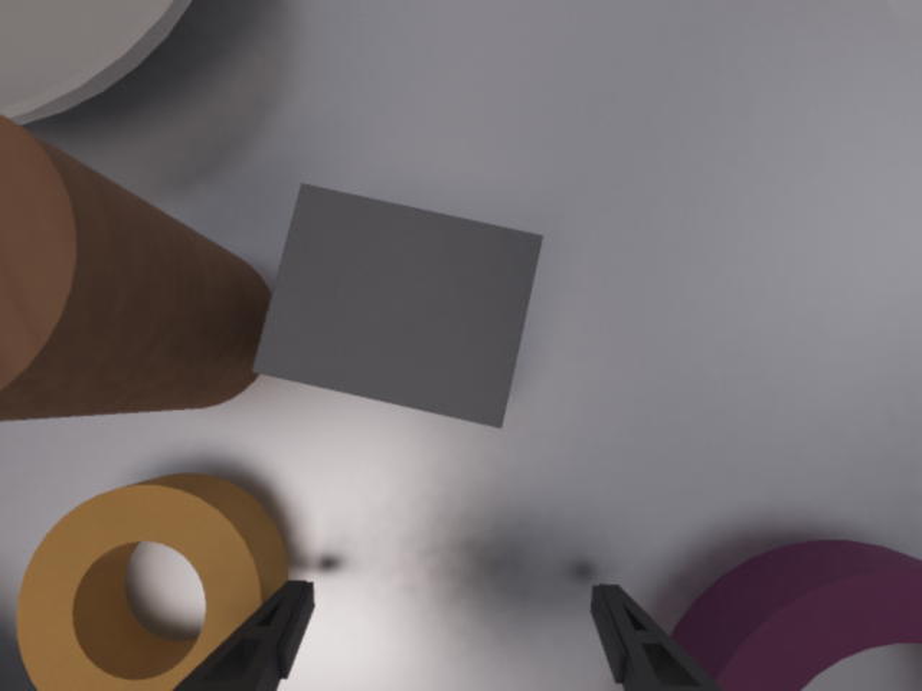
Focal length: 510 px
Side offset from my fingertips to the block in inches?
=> left: 0.4
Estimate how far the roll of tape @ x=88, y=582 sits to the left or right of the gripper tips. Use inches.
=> left: 3.6
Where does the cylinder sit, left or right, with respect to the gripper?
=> left
